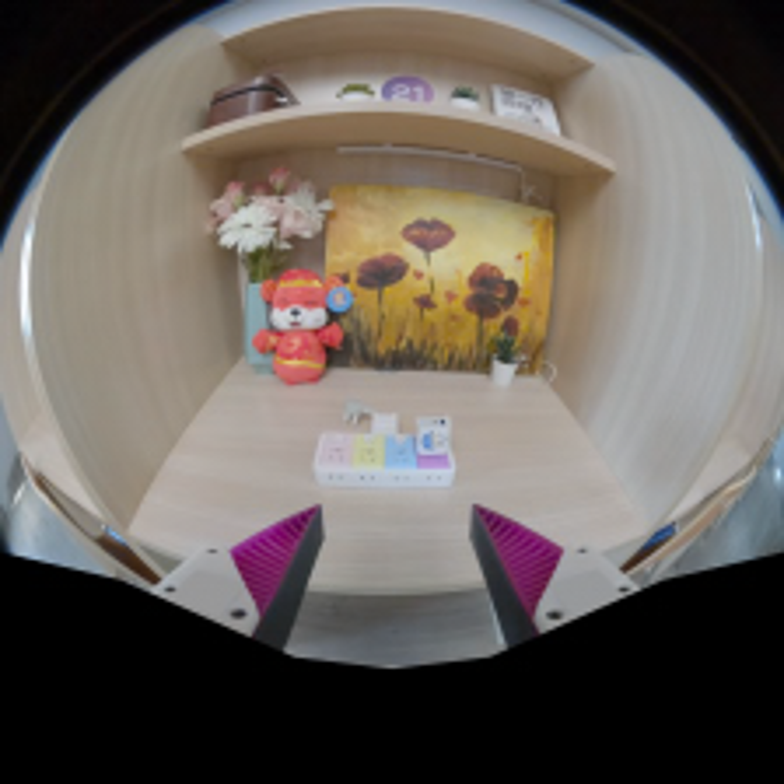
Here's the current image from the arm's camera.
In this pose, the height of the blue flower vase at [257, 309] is 7.6 inches.
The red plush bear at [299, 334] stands 8.1 inches high.
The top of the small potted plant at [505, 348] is 4.1 inches above the table.
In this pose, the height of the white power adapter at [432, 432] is 3.3 inches.
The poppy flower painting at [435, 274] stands 14.7 inches high.
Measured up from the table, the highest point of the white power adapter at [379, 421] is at 1.6 inches.
